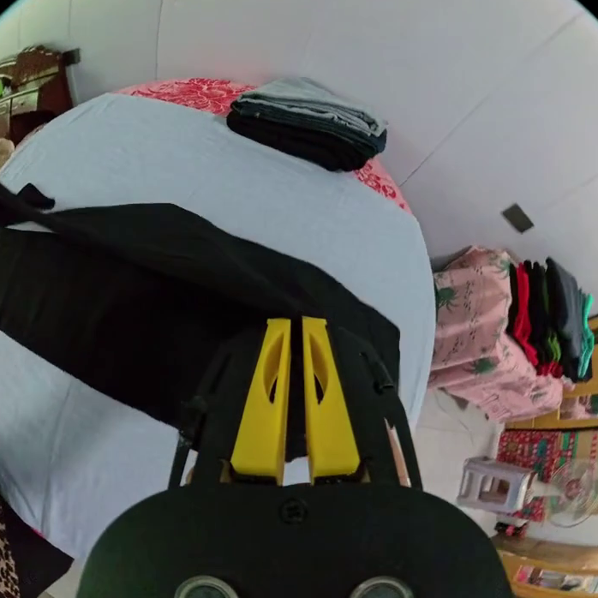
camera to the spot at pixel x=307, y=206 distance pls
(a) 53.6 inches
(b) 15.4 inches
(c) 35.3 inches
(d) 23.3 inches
(d) 23.3 inches
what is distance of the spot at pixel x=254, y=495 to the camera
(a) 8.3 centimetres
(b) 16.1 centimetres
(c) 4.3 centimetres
(c) 4.3 centimetres
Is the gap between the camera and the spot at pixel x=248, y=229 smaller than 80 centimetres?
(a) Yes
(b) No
(a) Yes
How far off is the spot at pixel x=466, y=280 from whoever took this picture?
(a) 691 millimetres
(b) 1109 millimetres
(b) 1109 millimetres
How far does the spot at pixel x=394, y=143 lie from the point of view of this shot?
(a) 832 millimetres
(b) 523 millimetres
(a) 832 millimetres
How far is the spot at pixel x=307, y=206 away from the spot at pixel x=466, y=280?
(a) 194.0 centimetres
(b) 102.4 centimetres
(b) 102.4 centimetres
